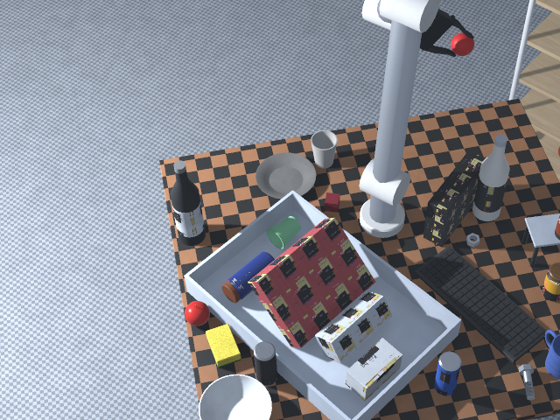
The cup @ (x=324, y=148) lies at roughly 9.6 feet from the camera.
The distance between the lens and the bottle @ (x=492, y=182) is 8.6 feet.
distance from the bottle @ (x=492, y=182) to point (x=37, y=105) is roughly 7.6 feet
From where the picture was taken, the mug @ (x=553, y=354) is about 7.9 feet away.
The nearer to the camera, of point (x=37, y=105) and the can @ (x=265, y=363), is the can @ (x=265, y=363).
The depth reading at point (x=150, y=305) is 11.9 feet.
